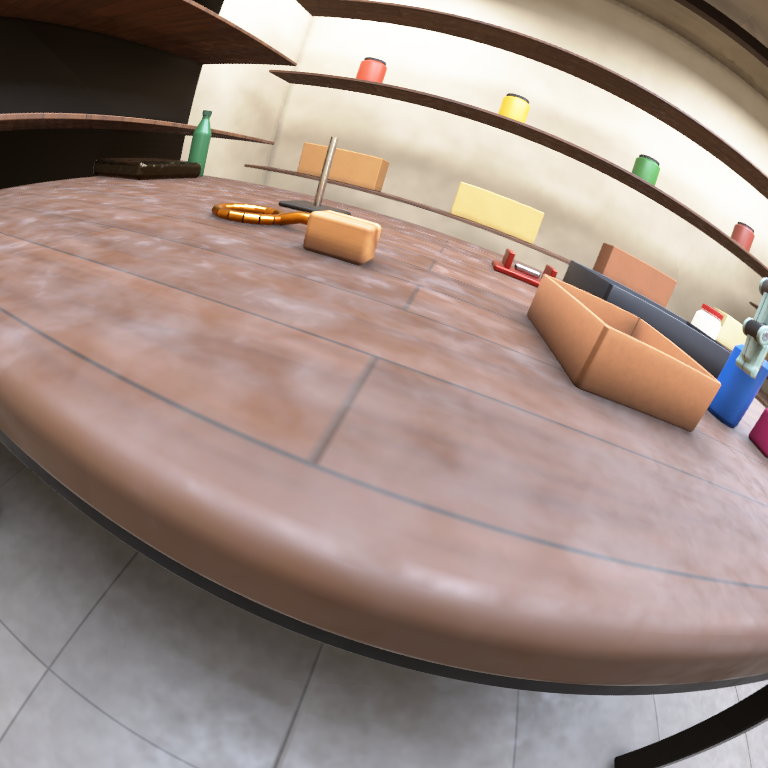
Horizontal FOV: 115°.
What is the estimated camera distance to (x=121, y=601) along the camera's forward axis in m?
0.63

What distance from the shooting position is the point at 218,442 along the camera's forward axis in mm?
126

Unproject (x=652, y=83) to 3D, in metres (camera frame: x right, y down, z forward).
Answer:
(2.170, -2.428, 1.872)

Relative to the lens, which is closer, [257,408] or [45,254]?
[257,408]

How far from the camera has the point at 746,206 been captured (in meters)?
2.05

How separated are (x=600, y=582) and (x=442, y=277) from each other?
0.41 meters

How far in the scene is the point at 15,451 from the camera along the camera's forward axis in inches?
7.62

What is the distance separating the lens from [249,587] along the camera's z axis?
111 millimetres

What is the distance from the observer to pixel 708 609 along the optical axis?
0.10m

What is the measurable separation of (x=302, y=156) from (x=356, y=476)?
2.61m

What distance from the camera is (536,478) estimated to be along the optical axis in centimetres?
16.0

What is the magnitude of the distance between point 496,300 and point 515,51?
2558 mm

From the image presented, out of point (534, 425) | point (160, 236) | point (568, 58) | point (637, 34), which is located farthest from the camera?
point (637, 34)

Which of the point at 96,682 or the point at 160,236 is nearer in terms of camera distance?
the point at 160,236

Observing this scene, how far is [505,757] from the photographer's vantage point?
1.746 feet

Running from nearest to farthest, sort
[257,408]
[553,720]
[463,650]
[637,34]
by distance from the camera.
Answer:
[463,650], [257,408], [553,720], [637,34]

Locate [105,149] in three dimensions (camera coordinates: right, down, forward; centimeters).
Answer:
(-115.2, -97.0, 108.2)

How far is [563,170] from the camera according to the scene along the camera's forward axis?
2.44 m

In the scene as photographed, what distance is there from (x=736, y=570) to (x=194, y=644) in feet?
2.95

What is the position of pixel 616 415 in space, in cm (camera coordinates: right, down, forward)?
(17.5, 2.4, 25.2)

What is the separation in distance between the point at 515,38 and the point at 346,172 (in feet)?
4.67

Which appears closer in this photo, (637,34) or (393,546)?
(393,546)

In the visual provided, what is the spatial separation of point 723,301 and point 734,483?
12.184ft
